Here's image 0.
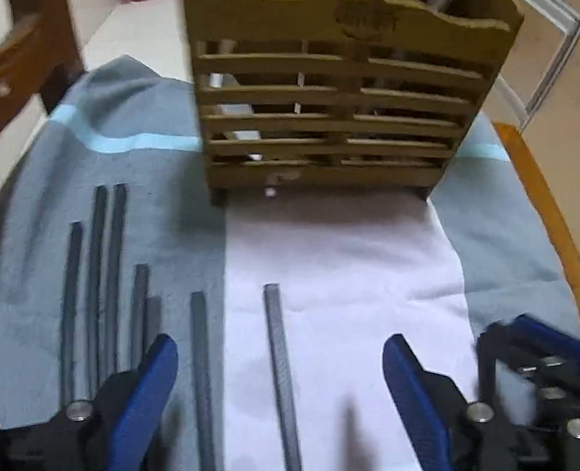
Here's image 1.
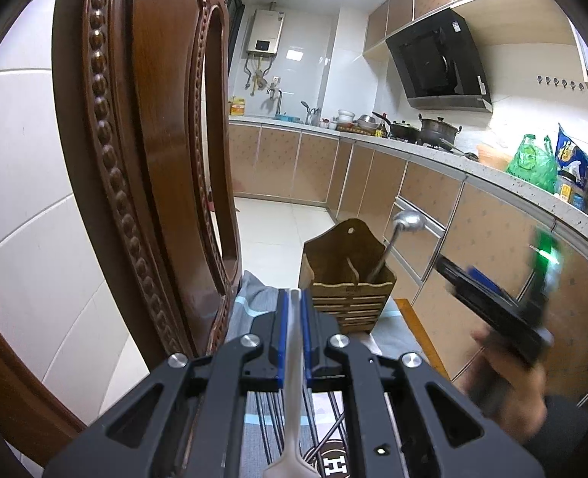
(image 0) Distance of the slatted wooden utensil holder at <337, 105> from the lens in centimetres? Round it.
Approximately 16 centimetres
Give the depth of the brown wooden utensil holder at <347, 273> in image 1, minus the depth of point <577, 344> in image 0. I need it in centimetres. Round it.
24 centimetres
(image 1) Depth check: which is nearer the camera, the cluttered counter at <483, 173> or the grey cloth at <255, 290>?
The grey cloth
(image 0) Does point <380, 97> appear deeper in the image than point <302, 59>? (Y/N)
Y
